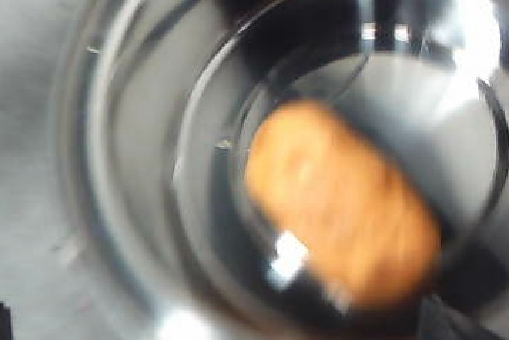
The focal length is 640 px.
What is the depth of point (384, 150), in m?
0.317
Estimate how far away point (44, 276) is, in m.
0.399
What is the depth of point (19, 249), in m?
0.410
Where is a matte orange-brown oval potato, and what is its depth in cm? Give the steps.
Pixel: (315, 176)
Edge pixels: (269, 114), (414, 292)
Size in the image = sqrt((414 - 269)^2 + (292 - 114)^2) = 230 px
True size: about 9.4 cm
Distance = focal length * true size / size in the image = 640 * 9.4 / 230 = 26.2 cm
